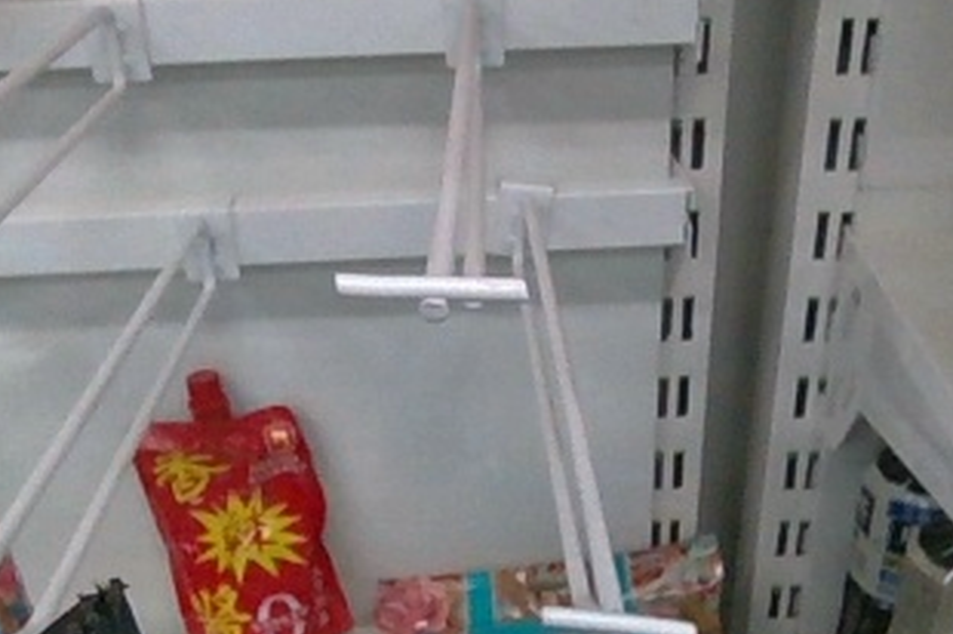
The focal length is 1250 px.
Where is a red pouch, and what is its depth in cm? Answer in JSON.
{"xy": [232, 481], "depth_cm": 65.7}
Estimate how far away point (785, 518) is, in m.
0.73
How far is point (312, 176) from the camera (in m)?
0.58
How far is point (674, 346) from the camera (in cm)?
67.2
